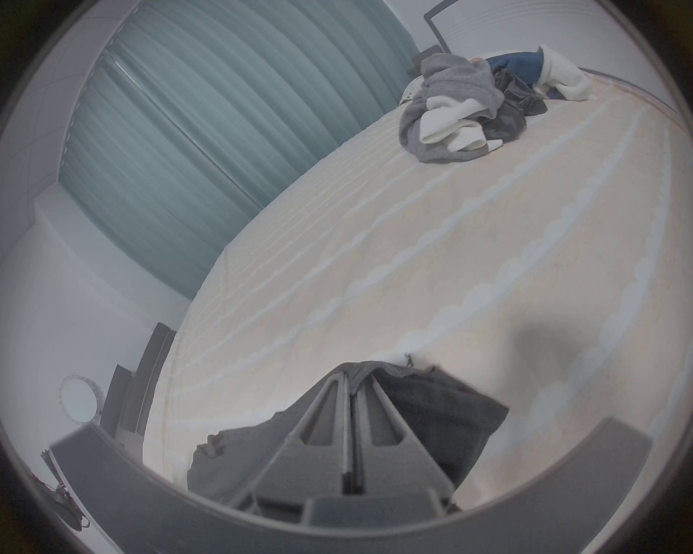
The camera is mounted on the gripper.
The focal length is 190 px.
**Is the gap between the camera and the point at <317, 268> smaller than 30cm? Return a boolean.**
True

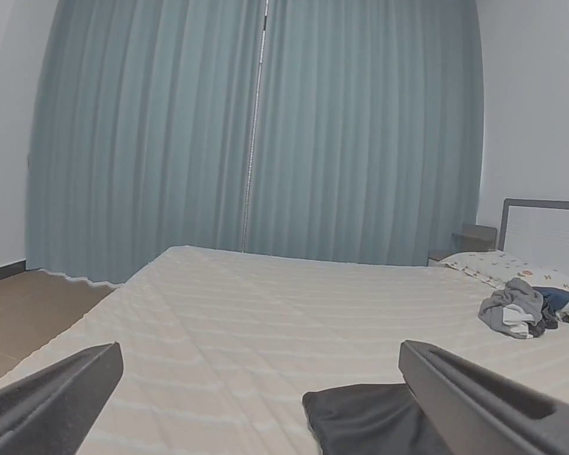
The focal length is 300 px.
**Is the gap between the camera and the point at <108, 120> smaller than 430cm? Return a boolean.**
True

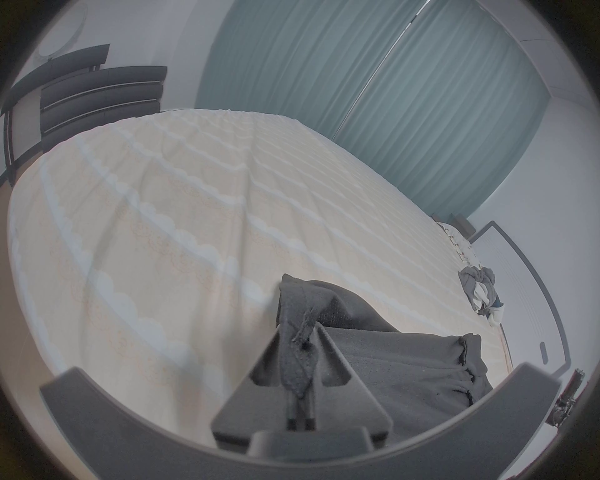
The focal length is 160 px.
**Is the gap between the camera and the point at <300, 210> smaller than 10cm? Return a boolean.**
False

